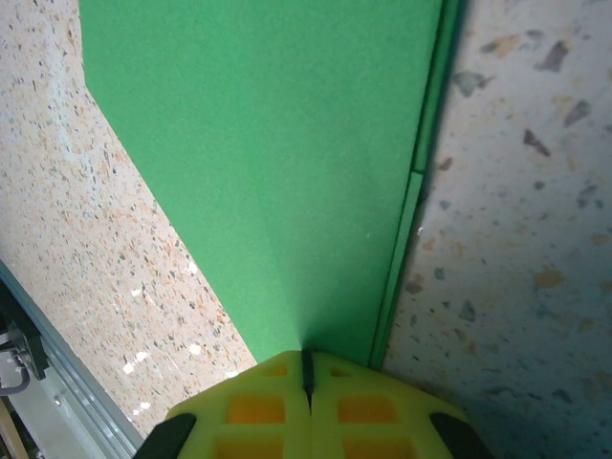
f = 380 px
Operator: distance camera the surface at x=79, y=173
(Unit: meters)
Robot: 0.150 m
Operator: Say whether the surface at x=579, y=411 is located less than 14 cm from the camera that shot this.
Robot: Yes
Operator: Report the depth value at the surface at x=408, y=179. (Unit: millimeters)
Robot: 61 mm
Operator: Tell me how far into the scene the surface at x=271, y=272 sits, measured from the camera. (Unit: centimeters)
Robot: 9.0 cm
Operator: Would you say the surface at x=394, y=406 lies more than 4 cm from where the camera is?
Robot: Yes
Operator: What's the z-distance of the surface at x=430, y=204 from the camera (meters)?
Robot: 0.061 m
